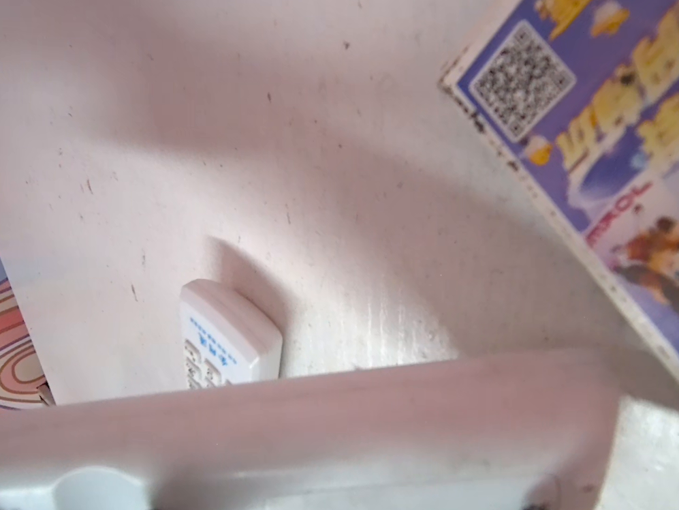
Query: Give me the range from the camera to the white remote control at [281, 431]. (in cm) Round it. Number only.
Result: 9
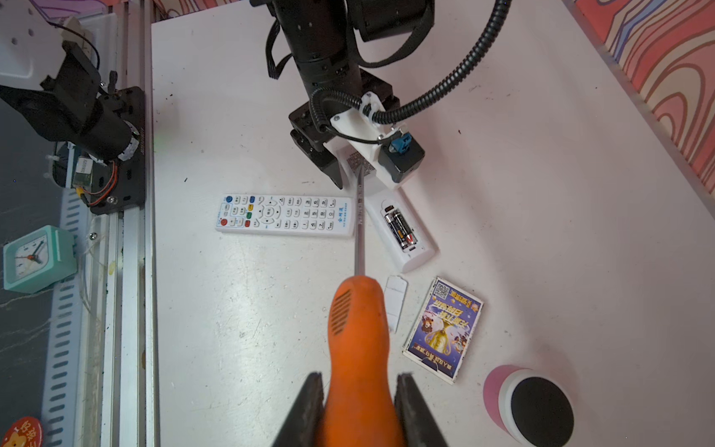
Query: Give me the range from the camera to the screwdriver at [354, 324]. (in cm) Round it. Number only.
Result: 9
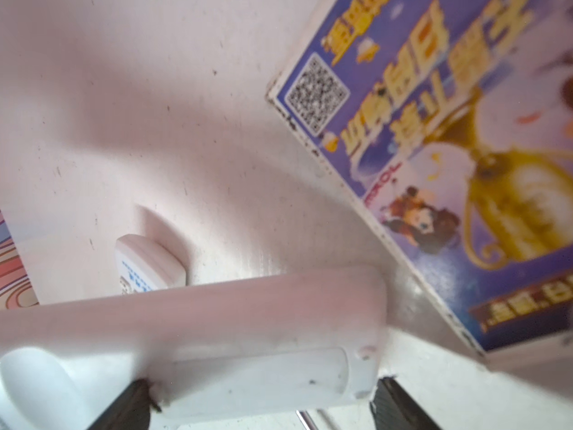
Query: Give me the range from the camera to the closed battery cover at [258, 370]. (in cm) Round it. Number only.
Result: 9
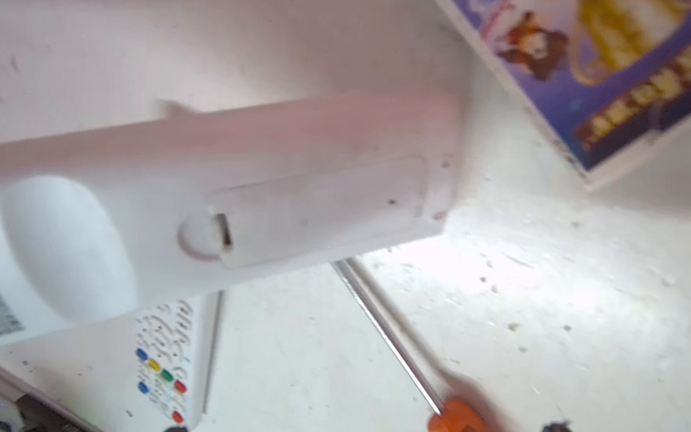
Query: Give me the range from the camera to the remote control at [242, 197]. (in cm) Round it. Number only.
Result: 11
